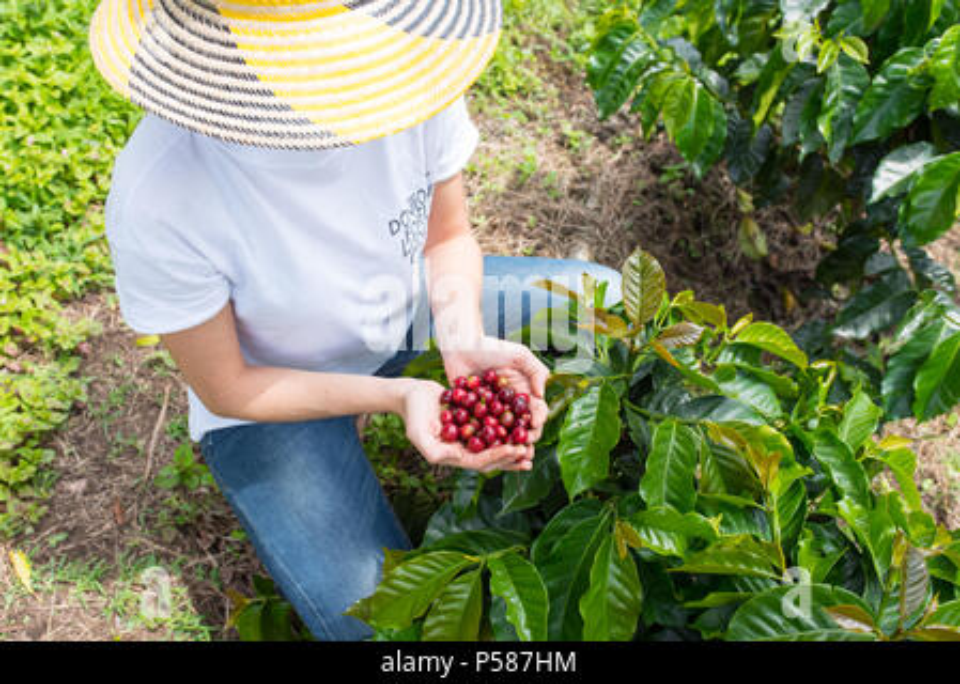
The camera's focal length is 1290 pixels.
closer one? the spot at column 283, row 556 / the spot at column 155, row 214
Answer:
The spot at column 155, row 214.
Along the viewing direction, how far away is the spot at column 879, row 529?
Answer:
About 4.9 feet.
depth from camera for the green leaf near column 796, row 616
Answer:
About 4.7 feet.
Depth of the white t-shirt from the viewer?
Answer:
About 5.4 feet.
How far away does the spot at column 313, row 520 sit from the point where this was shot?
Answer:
About 6.2 feet.
